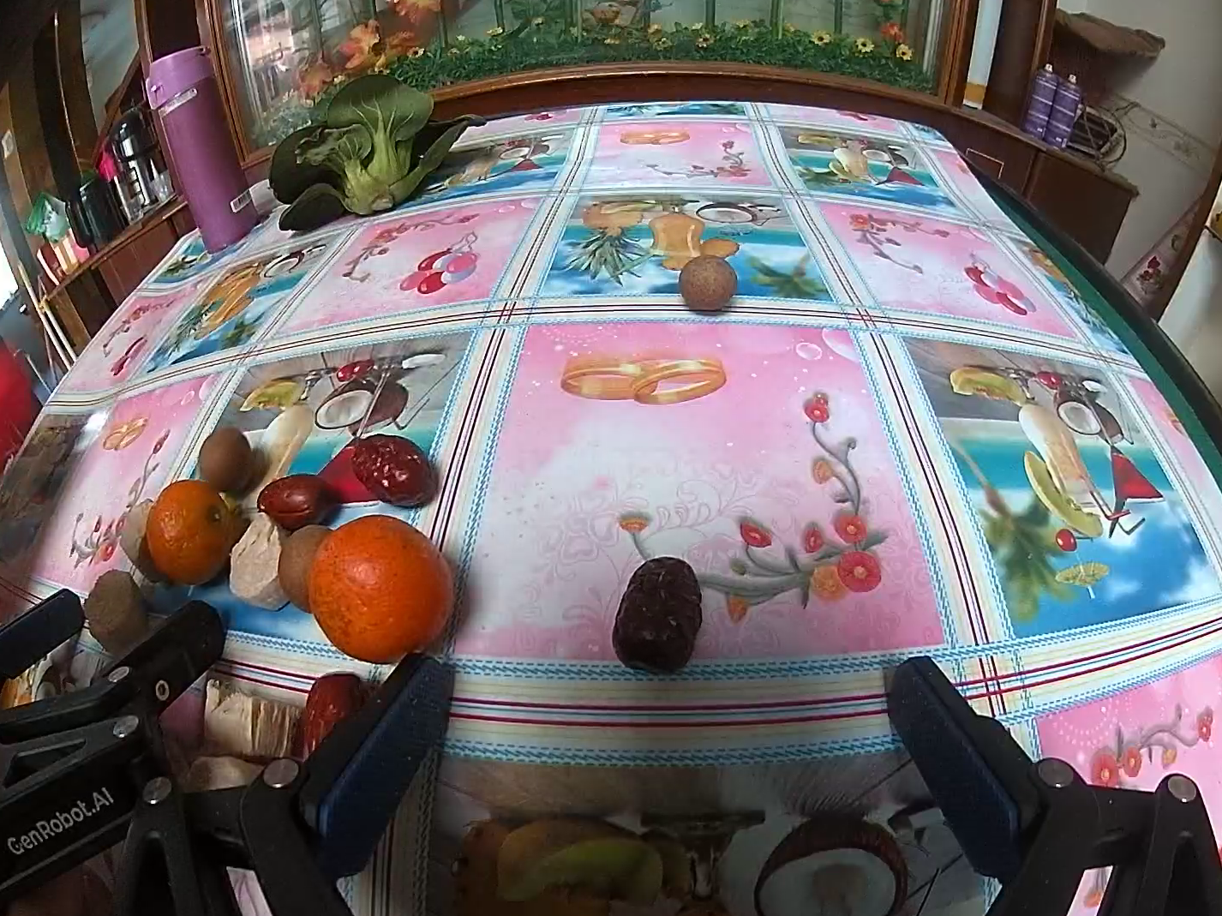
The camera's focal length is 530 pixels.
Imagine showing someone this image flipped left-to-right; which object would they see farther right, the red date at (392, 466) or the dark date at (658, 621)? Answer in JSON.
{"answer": "the red date"}

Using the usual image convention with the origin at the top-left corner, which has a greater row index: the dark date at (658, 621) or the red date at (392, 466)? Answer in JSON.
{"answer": "the dark date"}

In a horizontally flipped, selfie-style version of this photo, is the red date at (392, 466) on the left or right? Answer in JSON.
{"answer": "right"}

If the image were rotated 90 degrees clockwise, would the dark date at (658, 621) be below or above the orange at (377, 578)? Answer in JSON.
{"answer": "below"}

